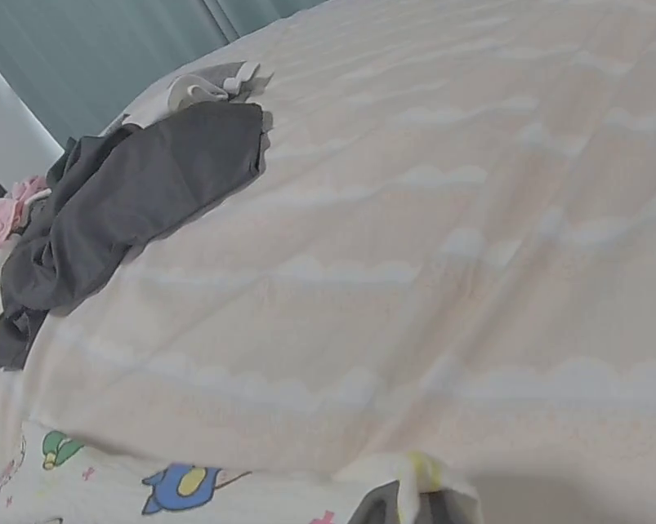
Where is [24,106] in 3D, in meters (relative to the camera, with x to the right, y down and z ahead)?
(-1.855, -0.915, 2.221)

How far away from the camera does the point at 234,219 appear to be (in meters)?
0.363

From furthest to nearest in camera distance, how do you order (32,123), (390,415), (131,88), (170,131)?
(32,123) → (131,88) → (170,131) → (390,415)

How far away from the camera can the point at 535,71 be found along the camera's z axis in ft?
0.923

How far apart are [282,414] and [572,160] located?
0.649ft

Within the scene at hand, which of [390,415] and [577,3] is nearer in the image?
[390,415]

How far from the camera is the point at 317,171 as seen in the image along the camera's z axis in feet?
1.119

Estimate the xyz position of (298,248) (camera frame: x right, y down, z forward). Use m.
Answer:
(-0.020, -0.009, 0.285)

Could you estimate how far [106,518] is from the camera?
5.97 inches

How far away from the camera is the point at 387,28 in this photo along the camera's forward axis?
590 mm

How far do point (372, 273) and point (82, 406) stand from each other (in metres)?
0.242

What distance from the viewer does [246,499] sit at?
133 mm

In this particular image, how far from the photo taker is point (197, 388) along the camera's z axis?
242mm

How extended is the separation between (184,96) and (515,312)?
552 mm

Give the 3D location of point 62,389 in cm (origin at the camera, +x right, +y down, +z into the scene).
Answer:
(-22.4, 10.4, 32.2)

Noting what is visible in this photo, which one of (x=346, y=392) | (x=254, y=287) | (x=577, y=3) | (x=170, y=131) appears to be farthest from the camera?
(x=170, y=131)

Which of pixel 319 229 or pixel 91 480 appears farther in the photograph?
pixel 319 229

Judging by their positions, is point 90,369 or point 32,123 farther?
point 32,123

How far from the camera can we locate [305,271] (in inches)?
10.31

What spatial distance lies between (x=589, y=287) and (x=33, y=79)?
109.84 inches

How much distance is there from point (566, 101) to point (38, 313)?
1.794 feet

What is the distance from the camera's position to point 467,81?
32.6cm

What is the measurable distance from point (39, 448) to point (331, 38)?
2.383 feet
